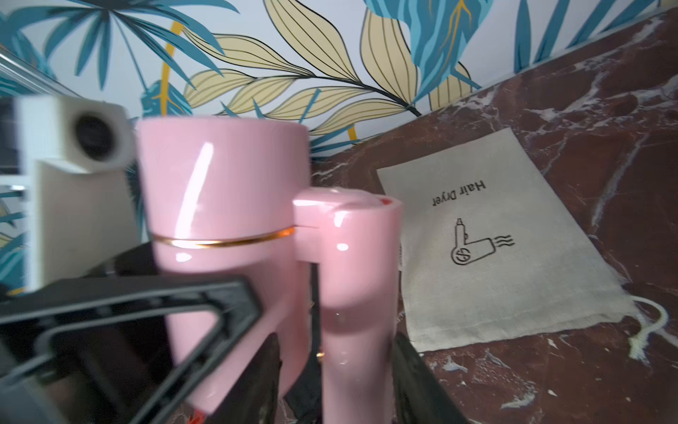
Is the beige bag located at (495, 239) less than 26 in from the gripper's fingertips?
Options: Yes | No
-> Yes
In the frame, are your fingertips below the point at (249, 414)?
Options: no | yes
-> no
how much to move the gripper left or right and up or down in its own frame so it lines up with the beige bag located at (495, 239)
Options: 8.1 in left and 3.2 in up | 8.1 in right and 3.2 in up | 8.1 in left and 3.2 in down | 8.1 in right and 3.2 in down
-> 8.1 in right and 3.2 in down
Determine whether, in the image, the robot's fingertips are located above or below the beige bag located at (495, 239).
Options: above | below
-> below
